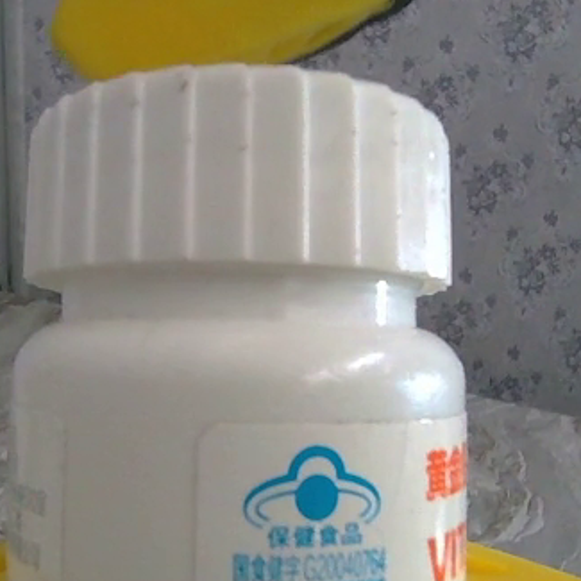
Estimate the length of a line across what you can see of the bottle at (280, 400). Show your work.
True size ~ 3.9 cm
Edges: (13, 400), (463, 400)
Size in the image = 463 - 13 = 450 px
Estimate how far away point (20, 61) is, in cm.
68.5
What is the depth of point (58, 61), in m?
0.678
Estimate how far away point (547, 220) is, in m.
0.602
